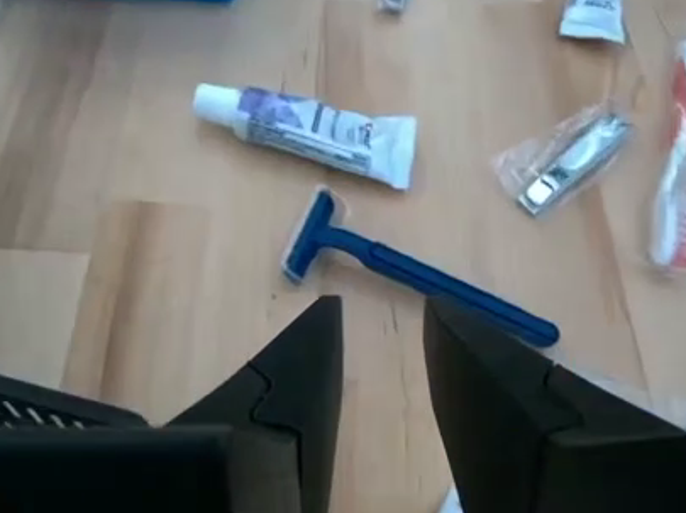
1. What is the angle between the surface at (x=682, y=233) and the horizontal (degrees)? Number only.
5
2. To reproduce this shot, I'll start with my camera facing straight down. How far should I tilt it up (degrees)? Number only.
26
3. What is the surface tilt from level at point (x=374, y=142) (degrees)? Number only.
7
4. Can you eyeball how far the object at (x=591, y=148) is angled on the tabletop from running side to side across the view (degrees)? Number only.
42
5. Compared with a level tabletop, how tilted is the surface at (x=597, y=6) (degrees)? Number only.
16
